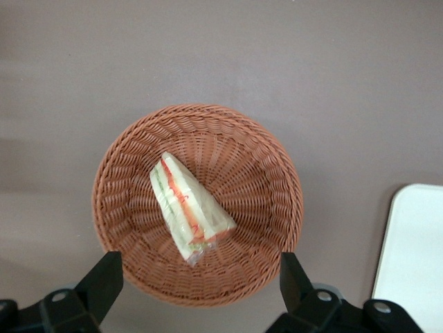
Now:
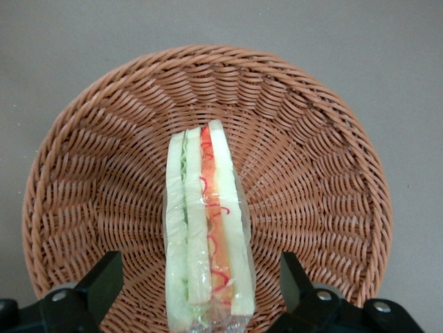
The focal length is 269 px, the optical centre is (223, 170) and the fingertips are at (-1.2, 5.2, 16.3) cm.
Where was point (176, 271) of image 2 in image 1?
[176, 236]
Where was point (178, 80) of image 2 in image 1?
[146, 137]
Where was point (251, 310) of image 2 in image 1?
[213, 233]
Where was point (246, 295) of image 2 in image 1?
[208, 228]
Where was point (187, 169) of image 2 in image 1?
[163, 187]
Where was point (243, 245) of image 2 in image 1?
[199, 208]
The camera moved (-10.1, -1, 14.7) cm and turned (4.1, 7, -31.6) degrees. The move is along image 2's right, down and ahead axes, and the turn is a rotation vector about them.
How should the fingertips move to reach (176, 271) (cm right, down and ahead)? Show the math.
Match in image 1: (176, 236)
Lens distortion: small
Without the rotation = (176, 236) rotated by (-4.1, -7, 31.6) degrees = (107, 213)
Disparity in x = 107 - 176 = -69 px
Pixels from centre = 107 - 223 = -116 px
Depth = (focal length × move right - pixels from centre × move ahead) / disparity = (269 × (-10.1) - (-116) × 14.7) / (-69) = (-2716.9 - (-1705.2)) / (-69) = -1011.7 / (-69) = 14.7 cm
Right of the camera = (x - centre x) × depth / focal length = (176 - 223) × 14.7 / 269 = -2.6 cm
Down from the camera = (y - centre y) × depth / focal length = (271 - 170) × 14.7 / 269 = 5.5 cm
From the fingertips = (right, down, depth) - fingertips = (-2.6, 5.5, 14.7) - (-1.2, 5.2, 16.3) = (-1.4, 0.3, -1.6) cm
Between the fingers? yes
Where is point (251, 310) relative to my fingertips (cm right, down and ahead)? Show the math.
Match in image 1: (213, 233)
Lens distortion: small
Without the rotation = (213, 233) rotated by (-4.1, -7, 31.6) degrees = (143, 230)
Disparity in x = 143 - 251 = -108 px
Pixels from centre = 143 - 223 = -80 px
Depth = (focal length × move right - pixels from centre × move ahead) / disparity = (269 × (-10.1) - (-80) × 14.7) / (-108) = (-2716.9 - (-1176)) / (-108) = -1540.9 / (-108) = 14.3 cm
Right of the camera = (x - centre x) × depth / focal length = (251 - 223) × 14.3 / 269 = 1.5 cm
Down from the camera = (y - centre y) × depth / focal length = (310 - 170) × 14.3 / 269 = 7.4 cm
From the fingertips = (right, down, depth) - fingertips = (1.5, 7.4, 14.3) - (-1.2, 5.2, 16.3) = (2.7, 2.2, -2.0) cm
Between the fingers? no
